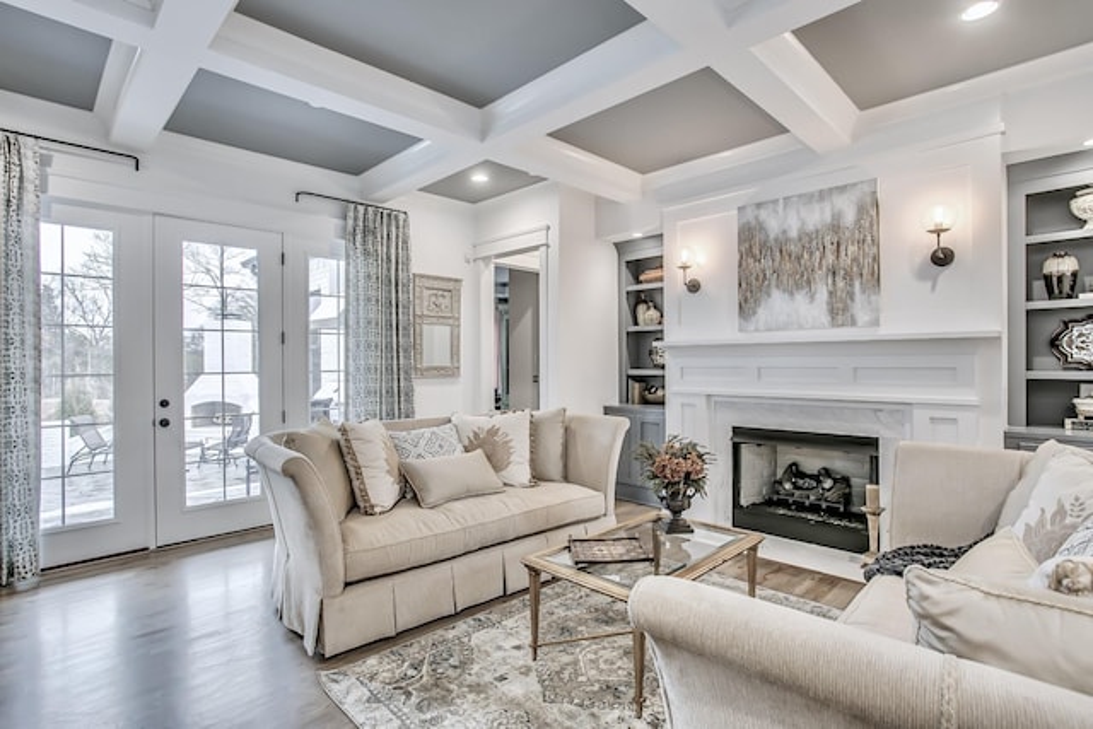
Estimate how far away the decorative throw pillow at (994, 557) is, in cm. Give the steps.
Edge pixels: (951, 568), (1037, 567)
Physical size ≈ 22.2 cm
Size in pixels = sqrt((1037 - 951)^2 + (568 - 567)^2) = 86 px
Focal length ≈ 560 px
Distance from the camera = focal length * physical size / size in pixels = 560 * 22.2 / 86 = 144.6 cm
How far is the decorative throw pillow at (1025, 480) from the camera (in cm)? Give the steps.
Edge pixels: (1054, 440), (995, 531)
Physical size ≈ 37.5 cm
Size in pixels = sqrt((1054 - 995)^2 + (531 - 440)^2) = 108 px
Distance from the camera = focal length * physical size / size in pixels = 560 * 37.5 / 108 = 194.4 cm
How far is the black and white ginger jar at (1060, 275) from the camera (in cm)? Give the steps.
Edge pixels: (1060, 250), (1060, 299)
Physical size ≈ 26.7 cm
Size in pixels = 299 - 250 = 49 px
Distance from the camera = focal length * physical size / size in pixels = 560 * 26.7 / 49 = 305.1 cm
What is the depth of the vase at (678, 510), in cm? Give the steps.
Edge pixels: (677, 493), (677, 534)
Physical size ≈ 18.6 cm
Size in pixels = 534 - 493 = 41 px
Distance from the camera = focal length * physical size / size in pixels = 560 * 18.6 / 41 = 254.0 cm
